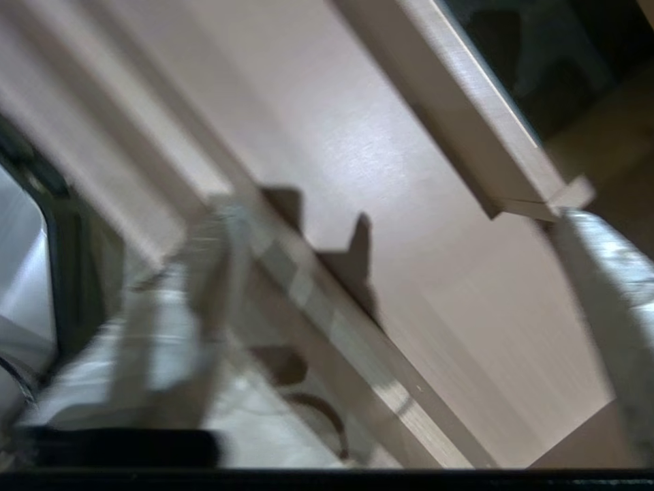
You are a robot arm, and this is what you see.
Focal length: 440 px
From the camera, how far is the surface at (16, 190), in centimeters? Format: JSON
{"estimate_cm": 42.5}
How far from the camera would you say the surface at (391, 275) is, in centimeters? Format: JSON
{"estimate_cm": 42.4}
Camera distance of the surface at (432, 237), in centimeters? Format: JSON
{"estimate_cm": 42.0}
